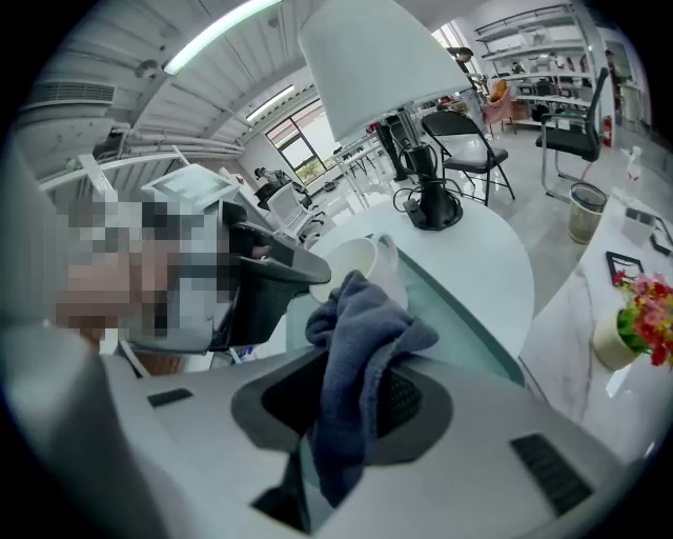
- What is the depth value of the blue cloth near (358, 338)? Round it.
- 3 in
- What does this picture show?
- A fisheye view from a gripper shows a blue-grey cloth in front of a white mug on a small table with a lamp, in a bright room with chairs, shelves and a pot of flowers.
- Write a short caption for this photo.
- A gripper at work with a cloth and a mug at a small table in a bright, busy room.
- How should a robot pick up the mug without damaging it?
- Grip it gently by the handle or rim and keep it upright in case there is something inside.
